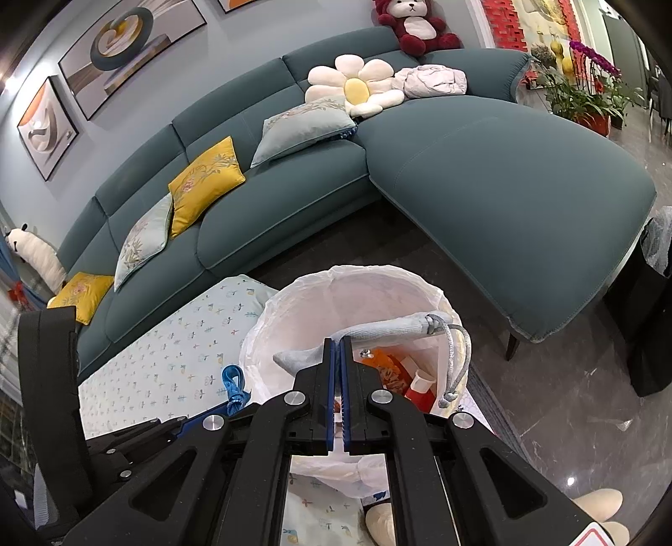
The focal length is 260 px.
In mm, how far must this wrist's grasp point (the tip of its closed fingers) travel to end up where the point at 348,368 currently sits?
30

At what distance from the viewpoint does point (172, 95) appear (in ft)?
3.227

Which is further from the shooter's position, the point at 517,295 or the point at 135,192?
the point at 135,192

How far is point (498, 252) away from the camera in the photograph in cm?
37.4

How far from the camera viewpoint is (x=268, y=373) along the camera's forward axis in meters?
0.303

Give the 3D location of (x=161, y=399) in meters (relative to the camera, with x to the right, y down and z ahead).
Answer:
(-0.314, 0.208, 0.351)

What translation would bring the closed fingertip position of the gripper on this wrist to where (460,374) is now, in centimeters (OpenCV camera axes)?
(10.8, 4.5, 7.5)

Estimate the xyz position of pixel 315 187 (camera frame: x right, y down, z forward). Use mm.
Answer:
(-74, -316, 821)

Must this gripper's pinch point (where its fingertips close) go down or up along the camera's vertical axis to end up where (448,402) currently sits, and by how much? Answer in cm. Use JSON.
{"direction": "down", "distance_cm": 6.6}

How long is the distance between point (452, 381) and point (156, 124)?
176.5 centimetres

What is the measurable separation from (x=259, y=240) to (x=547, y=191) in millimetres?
838

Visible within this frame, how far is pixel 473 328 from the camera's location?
67.7 centimetres

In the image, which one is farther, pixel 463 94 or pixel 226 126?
pixel 226 126

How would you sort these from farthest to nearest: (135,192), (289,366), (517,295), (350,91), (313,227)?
(135,192) > (350,91) > (313,227) > (517,295) > (289,366)

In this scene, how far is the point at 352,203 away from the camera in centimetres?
93.0

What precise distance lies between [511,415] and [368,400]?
2.135ft

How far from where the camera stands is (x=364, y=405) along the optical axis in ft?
0.262

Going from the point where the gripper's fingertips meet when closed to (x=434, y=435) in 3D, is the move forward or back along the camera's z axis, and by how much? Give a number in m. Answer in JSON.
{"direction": "back", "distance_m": 0.062}

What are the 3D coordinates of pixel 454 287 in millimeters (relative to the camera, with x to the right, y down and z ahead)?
(378, 17, 788)

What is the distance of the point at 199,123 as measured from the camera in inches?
42.17

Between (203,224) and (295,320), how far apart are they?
31.06 inches

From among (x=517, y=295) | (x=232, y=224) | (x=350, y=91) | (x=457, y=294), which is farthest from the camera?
(x=350, y=91)

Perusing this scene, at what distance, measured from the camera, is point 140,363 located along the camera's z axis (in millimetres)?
448

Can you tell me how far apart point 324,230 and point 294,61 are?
991 mm

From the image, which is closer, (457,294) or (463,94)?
(457,294)

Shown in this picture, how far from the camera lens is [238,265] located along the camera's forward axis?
89.9cm

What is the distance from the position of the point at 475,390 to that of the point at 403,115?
94.5cm
